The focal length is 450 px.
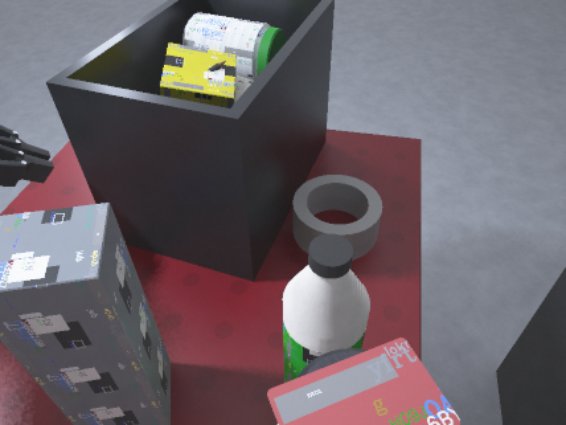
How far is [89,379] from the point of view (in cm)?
33.0

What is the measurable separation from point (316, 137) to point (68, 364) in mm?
459

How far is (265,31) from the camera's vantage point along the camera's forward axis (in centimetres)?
56.6

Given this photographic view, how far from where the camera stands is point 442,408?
232mm

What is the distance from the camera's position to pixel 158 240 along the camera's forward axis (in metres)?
0.543

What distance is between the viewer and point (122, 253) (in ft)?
1.050

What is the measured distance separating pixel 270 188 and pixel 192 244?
0.367 ft

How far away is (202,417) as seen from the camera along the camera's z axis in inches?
16.39

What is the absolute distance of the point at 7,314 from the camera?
26.6cm

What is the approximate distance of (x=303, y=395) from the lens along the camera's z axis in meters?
0.238

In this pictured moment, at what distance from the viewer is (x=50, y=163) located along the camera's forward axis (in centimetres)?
47.0

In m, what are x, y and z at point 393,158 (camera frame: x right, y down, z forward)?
(0.170, -0.083, 0.699)

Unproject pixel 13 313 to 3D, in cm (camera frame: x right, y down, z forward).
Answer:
(-16.0, 6.0, 26.6)

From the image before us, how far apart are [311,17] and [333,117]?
1.530m

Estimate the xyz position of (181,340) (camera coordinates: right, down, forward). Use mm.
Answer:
(-107, 136, 475)
